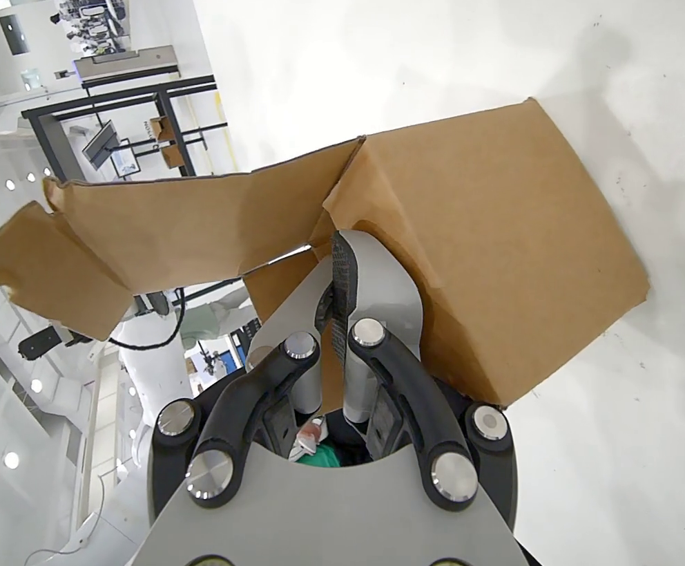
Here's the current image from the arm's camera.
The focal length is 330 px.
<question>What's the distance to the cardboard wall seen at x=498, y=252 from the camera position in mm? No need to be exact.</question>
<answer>Looks like 98 mm.</answer>
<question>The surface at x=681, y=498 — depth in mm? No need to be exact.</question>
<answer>Roughly 136 mm.</answer>
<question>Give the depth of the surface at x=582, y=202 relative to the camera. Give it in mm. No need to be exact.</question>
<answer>That's 111 mm.</answer>
